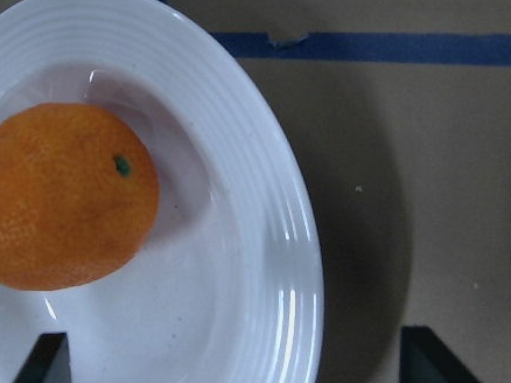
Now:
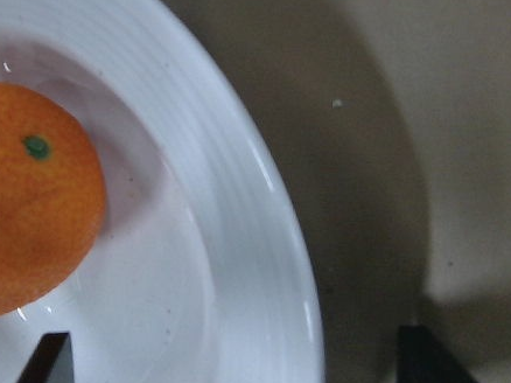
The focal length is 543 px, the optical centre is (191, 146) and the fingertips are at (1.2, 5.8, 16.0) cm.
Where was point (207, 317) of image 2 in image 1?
[216, 330]
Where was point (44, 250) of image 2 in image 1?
[112, 246]
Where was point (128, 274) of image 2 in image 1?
[151, 282]
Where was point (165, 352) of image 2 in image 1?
[166, 352]
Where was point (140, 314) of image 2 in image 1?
[152, 317]
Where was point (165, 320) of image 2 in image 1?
[173, 326]
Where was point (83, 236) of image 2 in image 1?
[139, 242]
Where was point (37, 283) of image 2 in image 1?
[95, 271]
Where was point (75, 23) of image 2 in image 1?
[176, 80]
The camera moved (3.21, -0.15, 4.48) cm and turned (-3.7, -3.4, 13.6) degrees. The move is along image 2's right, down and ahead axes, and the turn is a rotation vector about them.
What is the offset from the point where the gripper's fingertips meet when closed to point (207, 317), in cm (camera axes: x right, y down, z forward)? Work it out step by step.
In image 1: (216, 330)
Lens distortion: small
With the camera's turn undone = (216, 330) rotated by (3.7, 3.4, -13.6) degrees = (285, 279)
Disparity in x = 285 − 207 = 78 px
Pixels from centre = 285 − 191 = 94 px
Depth = (focal length × move right − pixels from centre × move ahead) ÷ disparity = (543 × 3.21 − 94 × 4.48) ÷ 78 = (1743.03 − 421.12) ÷ 78 = 1321.91 ÷ 78 = 16.9 cm
Right of the camera = (x − centre x) × depth ÷ focal length = (207 − 191) × 16.9 ÷ 543 = 0.5 cm
Down from the camera = (y − centre y) × depth ÷ focal length = (317 − 146) × 16.9 ÷ 543 = 5.3 cm
From the fingertips = (right, down, depth) − fingertips = (0.5, 5.3, 16.9) − (1.2, 5.8, 16.0) = (-0.7, -0.5, 0.9) cm
Between the fingers? maybe
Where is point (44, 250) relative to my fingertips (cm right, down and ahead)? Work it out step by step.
In image 1: (112, 246)
Lens distortion: small
With the camera's turn undone = (112, 246) rotated by (3.7, 3.4, -13.6) degrees = (166, 222)
Disparity in x = 166 − 44 = 122 px
Pixels from centre = 166 − 191 = -25 px
Depth = (focal length × move right − pixels from centre × move ahead) ÷ disparity = (543 × 3.21 − (-25) × 4.48) ÷ 122 = (1743.03 − (-112)) ÷ 122 = 1855.03 ÷ 122 = 15.2 cm
Right of the camera = (x − centre x) × depth ÷ focal length = (44 − 191) × 15.2 ÷ 543 = -4.1 cm
Down from the camera = (y − centre y) × depth ÷ focal length = (250 − 146) × 15.2 ÷ 543 = 2.9 cm
From the fingertips = (right, down, depth) − fingertips = (-4.1, 2.9, 15.2) − (1.2, 5.8, 16.0) = (-5.3, -2.9, -0.8) cm
Between the fingers? no
